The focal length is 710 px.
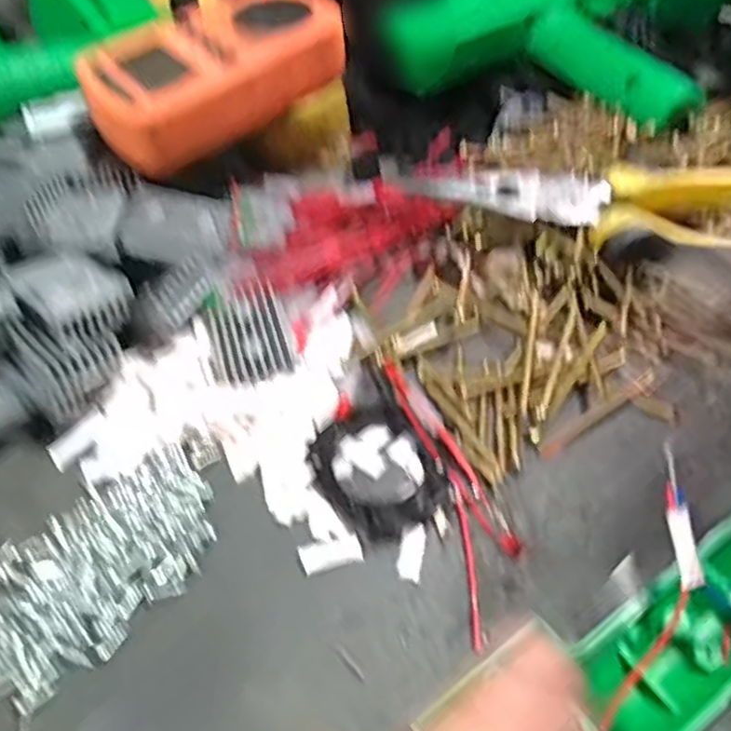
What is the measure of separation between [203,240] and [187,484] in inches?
4.37

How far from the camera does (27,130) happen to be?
1.161ft

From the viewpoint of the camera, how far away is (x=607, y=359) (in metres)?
0.297

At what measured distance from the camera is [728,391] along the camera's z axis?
0.289 m

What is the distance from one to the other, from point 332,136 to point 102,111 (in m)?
0.120

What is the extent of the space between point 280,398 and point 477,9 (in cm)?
26.8

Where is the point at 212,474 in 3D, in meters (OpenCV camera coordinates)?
(-0.060, 0.043, 0.278)

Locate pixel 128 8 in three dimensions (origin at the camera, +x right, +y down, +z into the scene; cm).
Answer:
(-13.5, -20.3, 39.2)

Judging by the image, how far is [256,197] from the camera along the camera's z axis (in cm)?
36.0

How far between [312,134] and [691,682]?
29.9 centimetres

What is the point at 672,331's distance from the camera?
30.2 centimetres

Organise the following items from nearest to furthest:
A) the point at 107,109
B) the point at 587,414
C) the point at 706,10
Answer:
the point at 587,414 → the point at 107,109 → the point at 706,10

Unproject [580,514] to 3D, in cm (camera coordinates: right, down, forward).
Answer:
(7.9, 5.5, 26.4)

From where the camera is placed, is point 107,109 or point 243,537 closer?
point 243,537

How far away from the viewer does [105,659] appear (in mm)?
237

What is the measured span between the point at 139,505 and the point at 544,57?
31.3 cm

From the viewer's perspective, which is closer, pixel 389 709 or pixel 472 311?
pixel 389 709

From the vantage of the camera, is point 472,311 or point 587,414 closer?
point 587,414

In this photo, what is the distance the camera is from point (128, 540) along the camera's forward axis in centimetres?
25.9

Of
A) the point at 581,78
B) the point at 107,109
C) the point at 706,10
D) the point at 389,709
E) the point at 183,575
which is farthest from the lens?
the point at 706,10

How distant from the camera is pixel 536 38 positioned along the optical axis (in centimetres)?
38.9

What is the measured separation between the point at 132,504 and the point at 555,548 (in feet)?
0.515

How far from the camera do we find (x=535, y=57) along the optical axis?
39.1cm
